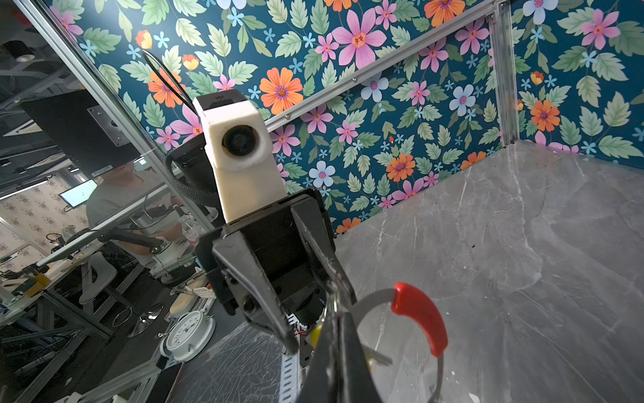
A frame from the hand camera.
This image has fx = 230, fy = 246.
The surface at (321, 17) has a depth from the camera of 58.9 centimetres.
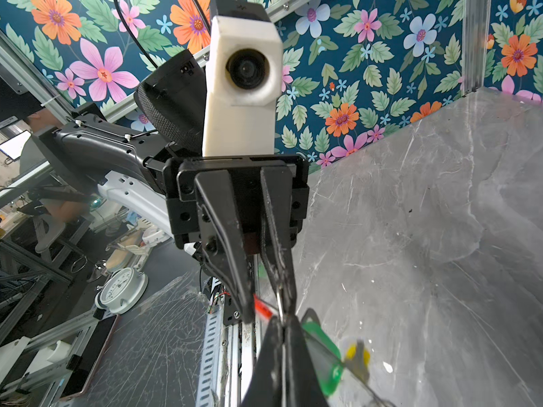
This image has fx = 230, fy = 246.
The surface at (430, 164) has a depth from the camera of 50.5 centimetres.
